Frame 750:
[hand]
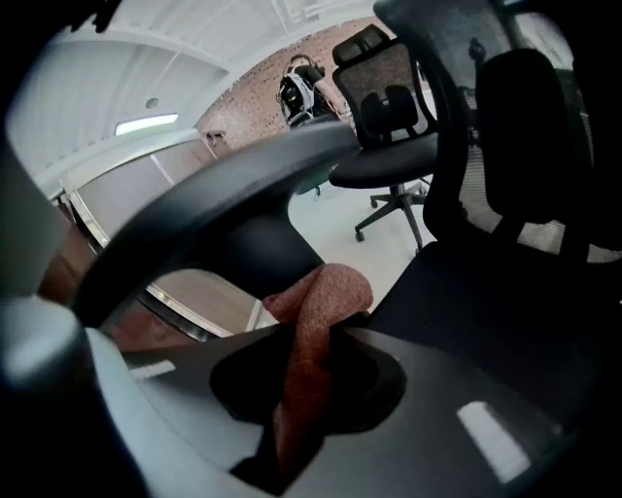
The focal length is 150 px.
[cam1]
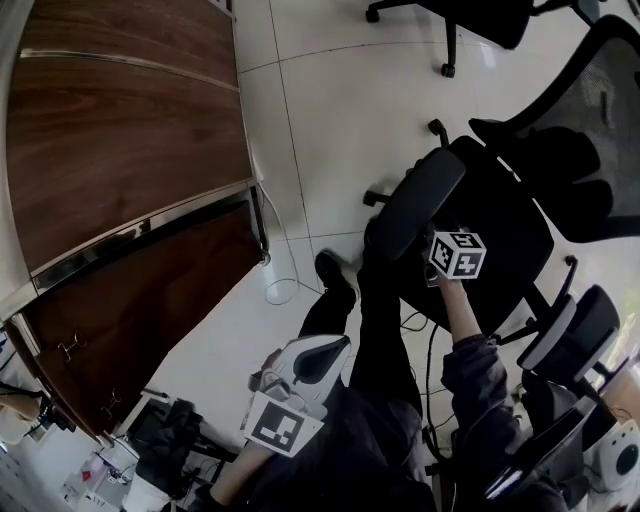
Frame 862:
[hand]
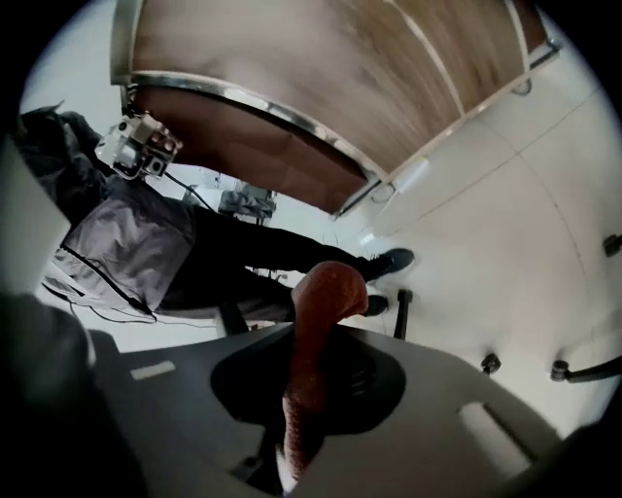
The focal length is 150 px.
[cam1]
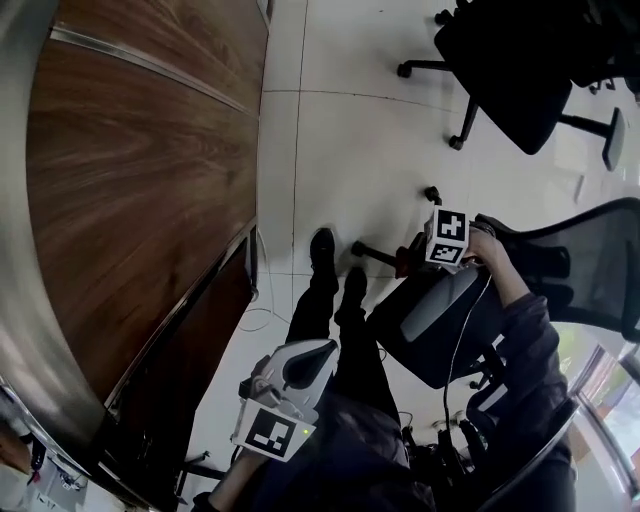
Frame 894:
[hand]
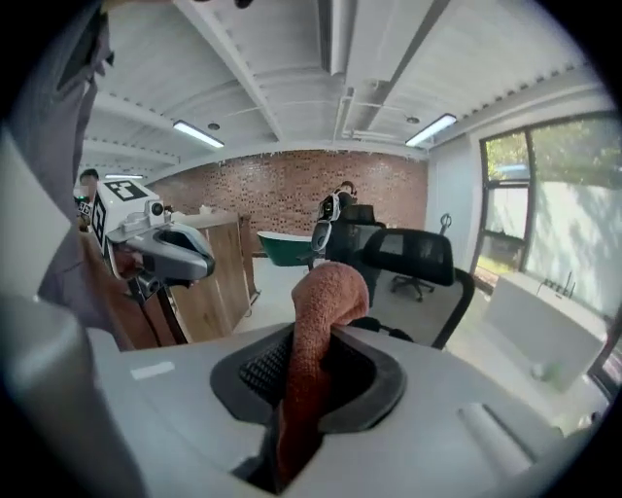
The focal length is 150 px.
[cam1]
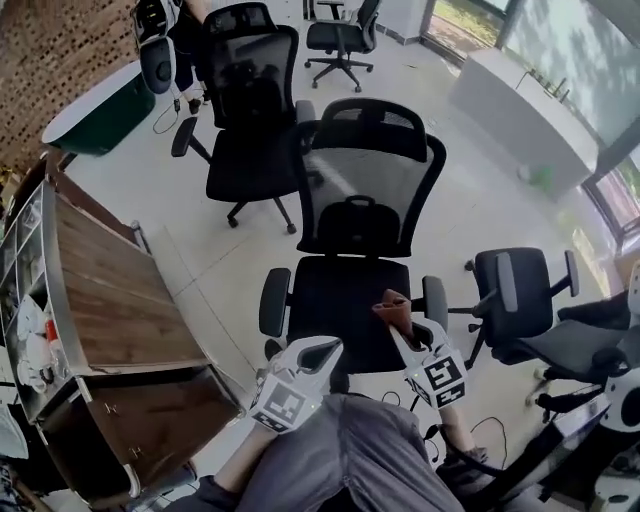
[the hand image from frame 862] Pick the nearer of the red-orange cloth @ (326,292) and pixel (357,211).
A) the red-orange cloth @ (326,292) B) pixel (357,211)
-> A) the red-orange cloth @ (326,292)
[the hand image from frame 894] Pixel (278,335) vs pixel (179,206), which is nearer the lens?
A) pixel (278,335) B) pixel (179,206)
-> A) pixel (278,335)
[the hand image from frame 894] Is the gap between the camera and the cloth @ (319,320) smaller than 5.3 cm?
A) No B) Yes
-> A) No
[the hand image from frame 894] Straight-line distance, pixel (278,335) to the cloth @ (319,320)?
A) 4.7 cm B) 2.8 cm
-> B) 2.8 cm
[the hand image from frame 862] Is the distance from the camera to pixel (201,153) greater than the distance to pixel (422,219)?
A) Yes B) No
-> B) No
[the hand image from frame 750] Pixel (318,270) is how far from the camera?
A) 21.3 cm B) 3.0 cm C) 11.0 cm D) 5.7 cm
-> C) 11.0 cm
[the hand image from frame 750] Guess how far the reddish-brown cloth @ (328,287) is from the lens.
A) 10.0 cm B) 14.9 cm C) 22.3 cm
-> A) 10.0 cm
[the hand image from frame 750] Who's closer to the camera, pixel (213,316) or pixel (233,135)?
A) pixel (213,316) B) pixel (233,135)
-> A) pixel (213,316)
